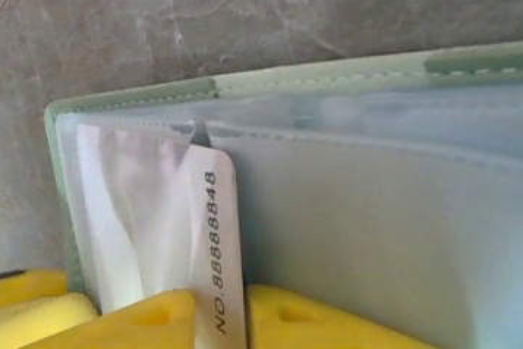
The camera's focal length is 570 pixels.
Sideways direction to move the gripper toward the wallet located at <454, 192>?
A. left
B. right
B

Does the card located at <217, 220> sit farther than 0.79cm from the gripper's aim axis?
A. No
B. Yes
B

